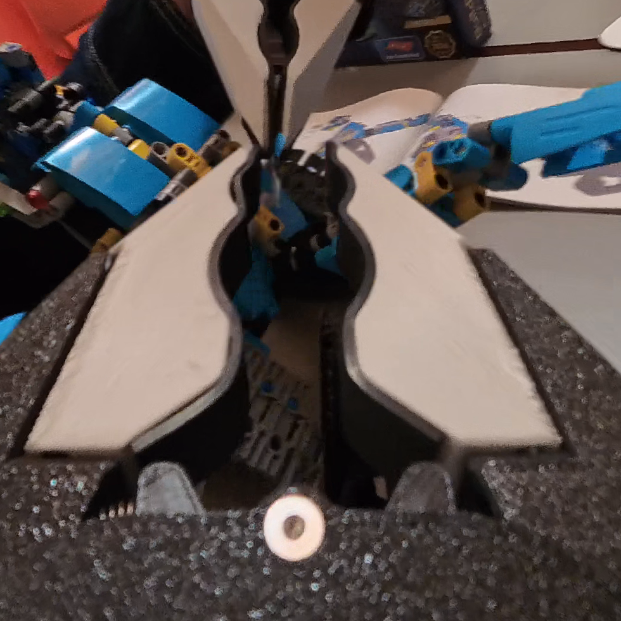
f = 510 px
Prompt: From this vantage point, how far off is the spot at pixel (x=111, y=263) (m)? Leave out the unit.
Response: 0.091

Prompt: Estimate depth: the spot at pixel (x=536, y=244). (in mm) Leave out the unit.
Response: 270

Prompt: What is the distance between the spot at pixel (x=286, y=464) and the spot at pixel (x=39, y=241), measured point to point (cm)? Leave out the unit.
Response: 27.8

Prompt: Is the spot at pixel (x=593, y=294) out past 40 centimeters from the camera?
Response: No.

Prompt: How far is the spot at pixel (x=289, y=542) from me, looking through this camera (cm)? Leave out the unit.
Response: 5.9

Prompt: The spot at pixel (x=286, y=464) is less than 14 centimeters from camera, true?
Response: No.

